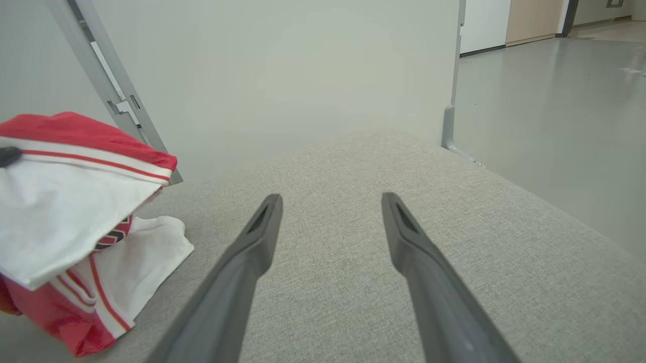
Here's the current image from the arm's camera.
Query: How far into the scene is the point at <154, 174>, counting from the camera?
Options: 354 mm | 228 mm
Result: 228 mm
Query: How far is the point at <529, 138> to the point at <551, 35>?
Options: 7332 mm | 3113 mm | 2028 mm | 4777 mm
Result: 3113 mm
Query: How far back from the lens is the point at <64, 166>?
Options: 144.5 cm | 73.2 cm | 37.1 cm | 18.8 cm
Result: 18.8 cm
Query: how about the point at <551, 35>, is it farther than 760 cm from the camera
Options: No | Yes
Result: No
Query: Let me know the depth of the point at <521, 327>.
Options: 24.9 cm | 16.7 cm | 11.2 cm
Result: 16.7 cm
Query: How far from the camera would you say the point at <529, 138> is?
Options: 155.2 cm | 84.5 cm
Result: 155.2 cm
